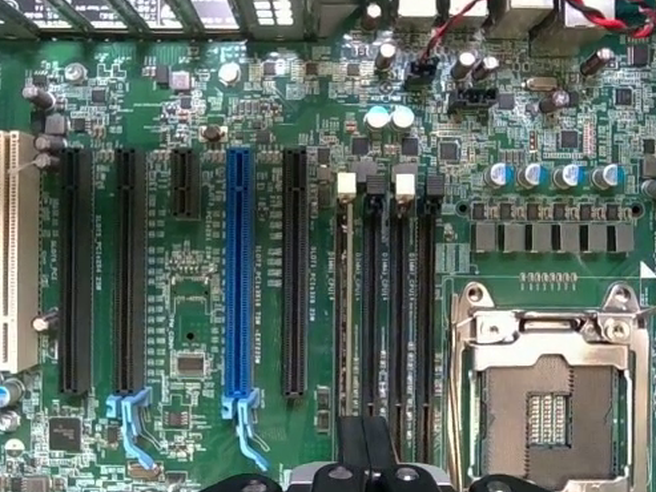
the open CPU socket at (x=552, y=403) distance from viewpoint: 198 millimetres
estimated depth of the ram at (x=345, y=310): 197 millimetres
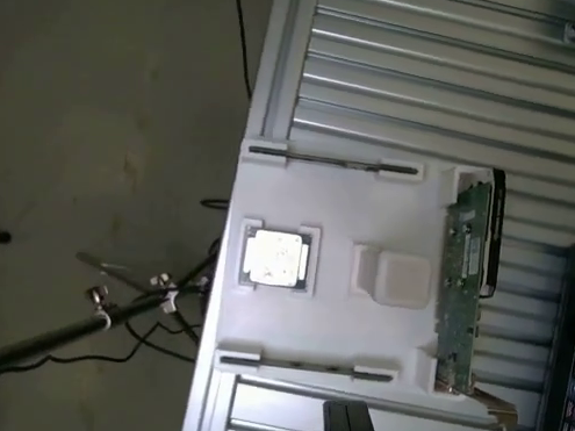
the square processor chip at (x=275, y=257) distance from viewpoint: 365 millimetres
estimated depth of the spot at (x=483, y=318): 382 millimetres
